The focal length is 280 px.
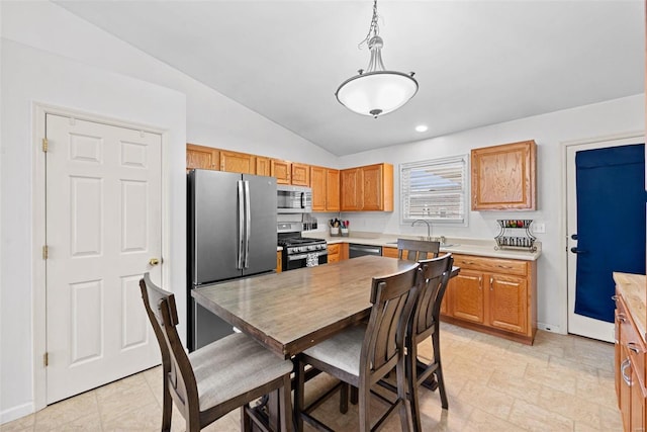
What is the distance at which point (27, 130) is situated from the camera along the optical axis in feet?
6.49

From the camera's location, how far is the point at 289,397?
1.31 metres

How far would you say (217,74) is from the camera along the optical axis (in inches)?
126

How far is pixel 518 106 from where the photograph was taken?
10.2 ft

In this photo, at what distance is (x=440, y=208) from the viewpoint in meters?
4.08

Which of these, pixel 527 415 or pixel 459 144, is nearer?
pixel 527 415

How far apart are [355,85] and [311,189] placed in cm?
283

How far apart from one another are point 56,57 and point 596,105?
4.92 metres

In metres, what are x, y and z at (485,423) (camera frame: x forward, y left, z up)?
(1.82, -1.05, -1.35)

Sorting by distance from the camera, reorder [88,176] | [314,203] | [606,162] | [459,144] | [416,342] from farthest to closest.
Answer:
[314,203] → [459,144] → [606,162] → [88,176] → [416,342]

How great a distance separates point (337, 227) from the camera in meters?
5.16

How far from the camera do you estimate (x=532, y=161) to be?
3.06 meters

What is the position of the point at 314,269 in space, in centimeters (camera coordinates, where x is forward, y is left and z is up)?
(233, 7, -45)

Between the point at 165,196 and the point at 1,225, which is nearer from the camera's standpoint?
the point at 1,225

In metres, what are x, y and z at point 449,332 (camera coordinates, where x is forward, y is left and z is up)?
(3.20, -1.44, -1.33)

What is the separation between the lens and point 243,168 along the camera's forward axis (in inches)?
146

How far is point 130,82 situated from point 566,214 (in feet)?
14.9

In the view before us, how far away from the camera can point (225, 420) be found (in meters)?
1.90

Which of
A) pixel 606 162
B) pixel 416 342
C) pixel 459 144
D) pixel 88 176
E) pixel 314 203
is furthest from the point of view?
pixel 314 203

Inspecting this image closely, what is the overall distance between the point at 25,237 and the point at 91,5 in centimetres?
191

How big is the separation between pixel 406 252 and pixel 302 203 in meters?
1.66

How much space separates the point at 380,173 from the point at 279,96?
6.33 feet

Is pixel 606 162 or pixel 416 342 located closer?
pixel 416 342
